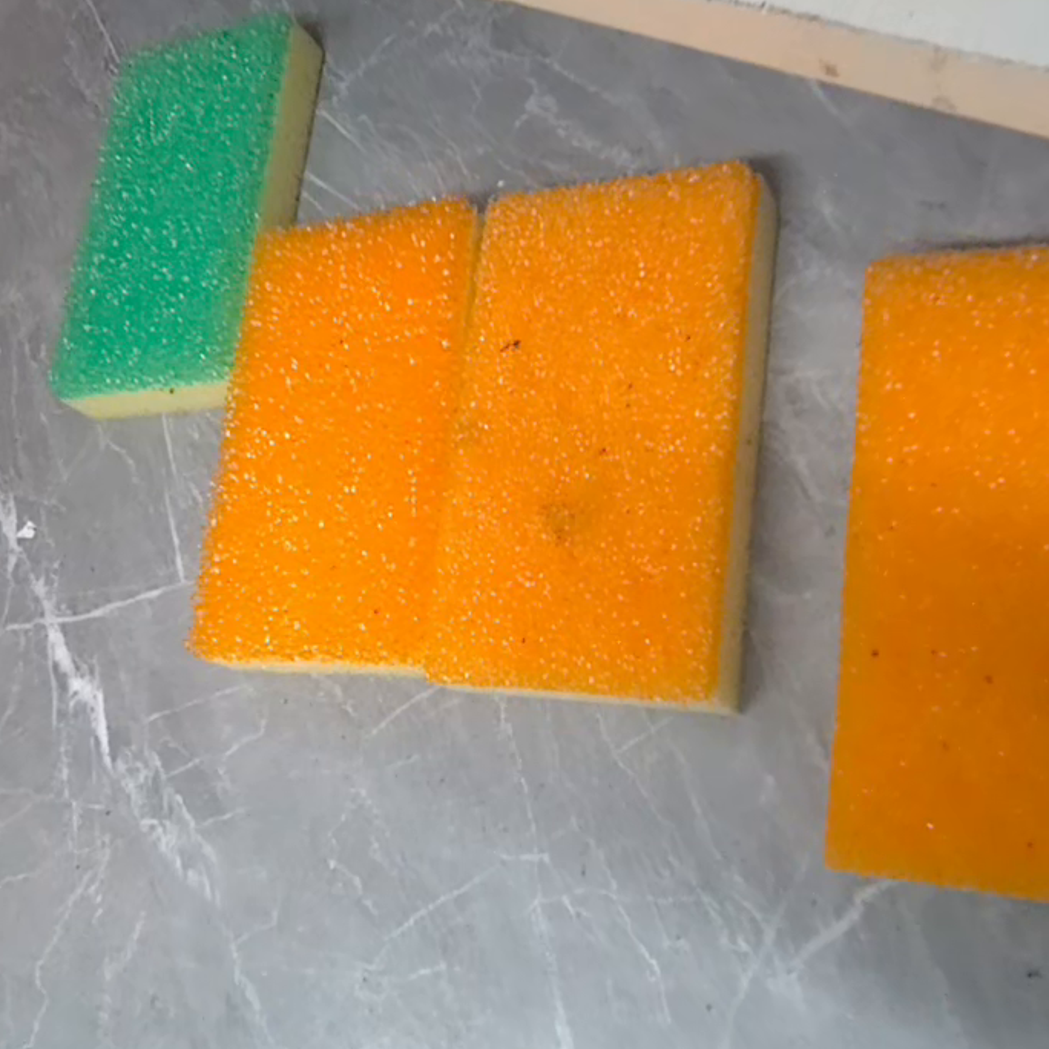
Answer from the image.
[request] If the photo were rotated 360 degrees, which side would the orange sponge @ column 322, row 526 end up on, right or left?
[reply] left
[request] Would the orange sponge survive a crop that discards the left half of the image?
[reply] no
